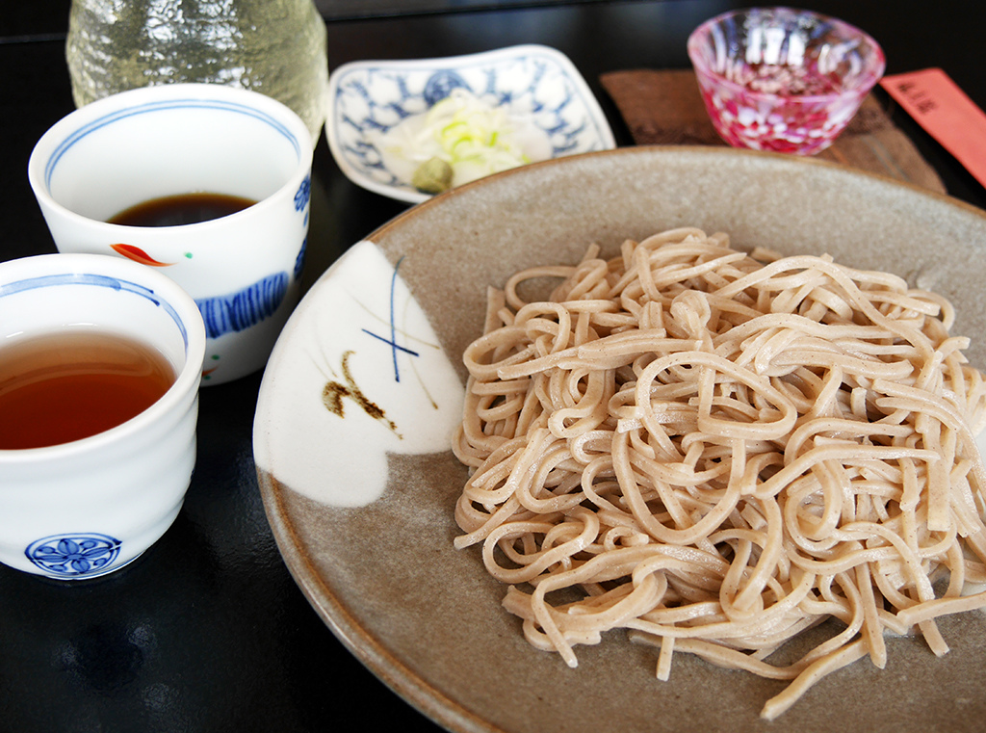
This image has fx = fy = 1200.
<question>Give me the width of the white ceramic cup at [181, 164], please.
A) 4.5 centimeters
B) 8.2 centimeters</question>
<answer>B</answer>
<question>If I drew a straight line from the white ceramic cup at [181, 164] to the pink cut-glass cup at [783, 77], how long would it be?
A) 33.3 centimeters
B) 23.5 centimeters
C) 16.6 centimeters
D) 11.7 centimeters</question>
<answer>B</answer>
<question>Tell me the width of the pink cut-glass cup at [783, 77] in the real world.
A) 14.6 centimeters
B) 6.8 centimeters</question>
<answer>B</answer>
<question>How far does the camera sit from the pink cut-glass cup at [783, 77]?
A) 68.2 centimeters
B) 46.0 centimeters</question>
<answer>B</answer>
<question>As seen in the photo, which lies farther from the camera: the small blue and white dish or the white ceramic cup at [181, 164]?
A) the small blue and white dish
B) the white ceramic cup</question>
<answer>A</answer>
